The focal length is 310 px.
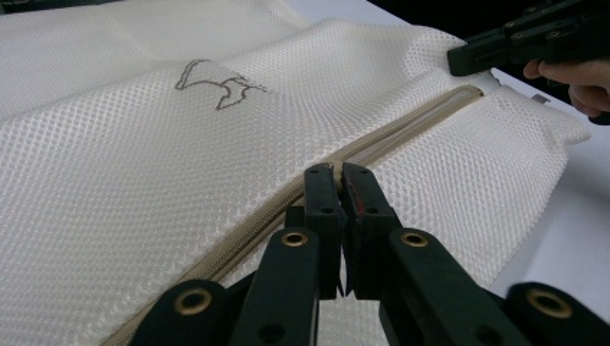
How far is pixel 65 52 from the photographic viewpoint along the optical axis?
283 millimetres

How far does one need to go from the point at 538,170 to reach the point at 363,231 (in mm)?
205

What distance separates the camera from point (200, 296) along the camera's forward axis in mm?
61

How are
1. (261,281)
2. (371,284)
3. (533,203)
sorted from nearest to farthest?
(261,281), (371,284), (533,203)

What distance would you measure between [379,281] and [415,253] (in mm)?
16

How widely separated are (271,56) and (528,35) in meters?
0.209

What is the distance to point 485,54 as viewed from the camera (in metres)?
0.249

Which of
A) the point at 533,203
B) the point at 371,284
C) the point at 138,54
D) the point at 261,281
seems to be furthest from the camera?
the point at 138,54

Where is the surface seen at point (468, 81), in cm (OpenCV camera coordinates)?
(13.5, -7.6, 25.7)

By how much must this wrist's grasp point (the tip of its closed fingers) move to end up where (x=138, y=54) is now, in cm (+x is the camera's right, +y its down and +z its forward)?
(-17.1, -12.3, 18.7)

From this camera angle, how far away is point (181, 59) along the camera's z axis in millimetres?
306

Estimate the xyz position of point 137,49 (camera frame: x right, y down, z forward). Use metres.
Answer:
(-0.165, -0.121, 0.304)

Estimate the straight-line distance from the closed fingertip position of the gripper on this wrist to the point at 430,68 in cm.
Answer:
19.7

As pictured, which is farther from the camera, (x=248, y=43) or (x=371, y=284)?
(x=248, y=43)

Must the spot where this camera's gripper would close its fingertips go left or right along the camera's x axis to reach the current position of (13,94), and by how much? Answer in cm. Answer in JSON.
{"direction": "left", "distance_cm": 23.6}

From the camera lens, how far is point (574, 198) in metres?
0.295

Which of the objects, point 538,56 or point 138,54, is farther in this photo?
point 138,54

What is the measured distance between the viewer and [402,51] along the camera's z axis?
0.270 m

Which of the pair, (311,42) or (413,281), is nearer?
(413,281)

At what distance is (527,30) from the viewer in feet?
0.778

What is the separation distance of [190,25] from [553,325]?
0.392 metres

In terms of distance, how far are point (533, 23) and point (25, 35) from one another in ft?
1.435

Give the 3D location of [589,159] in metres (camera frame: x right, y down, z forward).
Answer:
(0.310, -0.015, 0.338)

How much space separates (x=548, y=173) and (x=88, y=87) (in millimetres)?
365

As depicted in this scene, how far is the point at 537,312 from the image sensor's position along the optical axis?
0.056m

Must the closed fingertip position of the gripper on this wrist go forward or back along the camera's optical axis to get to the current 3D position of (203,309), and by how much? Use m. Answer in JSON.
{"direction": "back", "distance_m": 0.056}

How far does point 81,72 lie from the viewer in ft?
0.886
